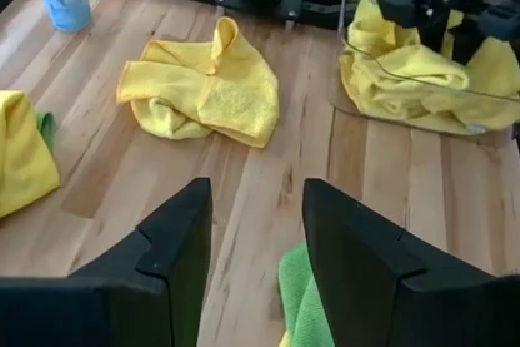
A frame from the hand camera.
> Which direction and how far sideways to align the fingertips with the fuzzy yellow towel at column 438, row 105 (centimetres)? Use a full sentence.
To be in line with the fuzzy yellow towel at column 438, row 105, the fingertips should slide 23.8 cm to the right.
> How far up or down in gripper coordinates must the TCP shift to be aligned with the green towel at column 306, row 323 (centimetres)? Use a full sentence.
In the gripper's own frame, the vertical correction needed to align with the green towel at column 306, row 323 is 20.3 cm down.
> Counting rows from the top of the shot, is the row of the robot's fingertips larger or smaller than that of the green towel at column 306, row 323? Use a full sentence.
The row number is smaller for the robot's fingertips.
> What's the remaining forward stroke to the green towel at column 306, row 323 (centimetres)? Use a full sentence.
The remaining forward travel before the fingers are even with the green towel at column 306, row 323 is 15.5 cm.
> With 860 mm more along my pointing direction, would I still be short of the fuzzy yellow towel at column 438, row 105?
No.
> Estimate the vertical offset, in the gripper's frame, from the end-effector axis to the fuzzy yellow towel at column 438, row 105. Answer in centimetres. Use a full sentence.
The gripper's vertical error to the fuzzy yellow towel at column 438, row 105, expressed in its own frame, is 8.1 cm down.
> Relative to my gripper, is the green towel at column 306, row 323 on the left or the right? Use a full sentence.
From the hand's current position, the green towel at column 306, row 323 is to the right.
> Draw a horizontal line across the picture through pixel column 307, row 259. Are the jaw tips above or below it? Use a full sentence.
In the picture, the jaw tips are above pixel column 307, row 259.
